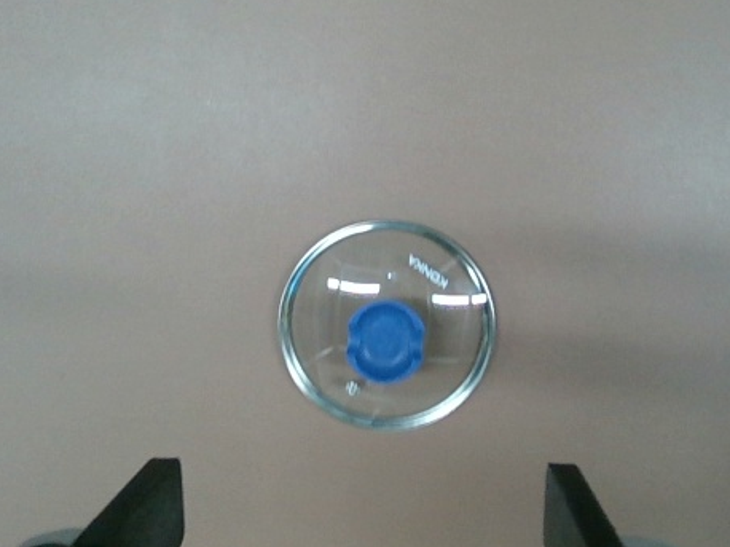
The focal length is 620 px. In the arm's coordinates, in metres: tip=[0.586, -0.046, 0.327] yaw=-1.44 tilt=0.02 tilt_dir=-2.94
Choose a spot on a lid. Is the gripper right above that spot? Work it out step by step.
Lid: pixel (386, 313)
Going straight down, the gripper lands at: (389, 310)
Gap right in the picture ≈ -0.002 m
Gap up in the picture ≈ -0.002 m
Picture right, in the arm's axes = (cos(yaw), sin(yaw)) = (cos(-1.44), sin(-1.44)) = (0.130, -0.991)
Picture up, in the arm's axes = (-sin(yaw), cos(yaw)) = (0.991, 0.130)
Move = gap right × picture right + gap up × picture up = -0.002 × (0.130, -0.991) + (-0.002) × (0.991, 0.130) = (-0.002, 0.002) m
New position = tip + move = (0.586, -0.046) + (-0.002, 0.002) = (0.584, -0.044) m
Distance to move = √((-0.002)² + 0.002²) = 0.003 m
Lined up (within 0.02 m)? 0.003 < 0.02, so yes
